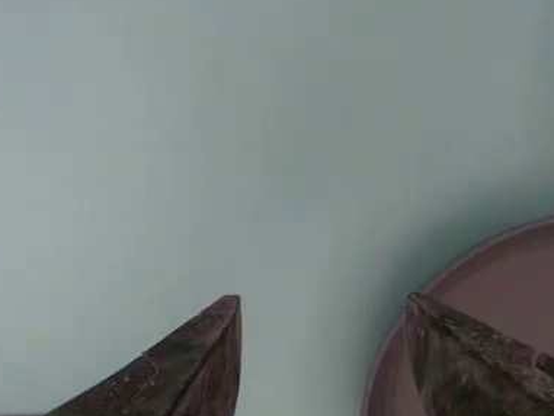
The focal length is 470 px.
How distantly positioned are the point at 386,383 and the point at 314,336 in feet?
0.125

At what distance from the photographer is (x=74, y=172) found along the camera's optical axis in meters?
0.203

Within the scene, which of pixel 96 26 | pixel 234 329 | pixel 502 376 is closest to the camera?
pixel 502 376

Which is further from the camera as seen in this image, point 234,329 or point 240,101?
point 240,101

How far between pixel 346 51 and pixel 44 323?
0.178m

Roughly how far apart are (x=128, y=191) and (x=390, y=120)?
120 millimetres

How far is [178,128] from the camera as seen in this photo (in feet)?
0.673

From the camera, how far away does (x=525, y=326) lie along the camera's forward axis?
21.1 centimetres

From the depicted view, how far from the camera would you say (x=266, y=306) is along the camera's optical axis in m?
0.214

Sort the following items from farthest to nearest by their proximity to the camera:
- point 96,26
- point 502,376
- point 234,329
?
point 96,26 → point 234,329 → point 502,376

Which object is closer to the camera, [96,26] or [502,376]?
[502,376]

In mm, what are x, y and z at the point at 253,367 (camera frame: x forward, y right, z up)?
(212, -11, -73)

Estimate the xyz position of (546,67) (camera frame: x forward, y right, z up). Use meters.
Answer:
(0.213, 0.122, 0.063)

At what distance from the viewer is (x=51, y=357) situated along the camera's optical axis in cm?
20.8

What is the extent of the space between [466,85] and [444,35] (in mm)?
24

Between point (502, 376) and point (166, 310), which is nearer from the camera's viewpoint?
point (502, 376)

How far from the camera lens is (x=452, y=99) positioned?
0.700 ft

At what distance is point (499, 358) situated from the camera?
0.229 ft

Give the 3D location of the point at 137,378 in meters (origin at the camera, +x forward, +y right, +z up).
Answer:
(0.065, -0.020, -0.024)

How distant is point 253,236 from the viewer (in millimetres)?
214

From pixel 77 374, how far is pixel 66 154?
0.099 m

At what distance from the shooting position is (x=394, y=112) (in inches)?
8.37

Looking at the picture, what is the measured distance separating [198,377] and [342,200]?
6.16 inches
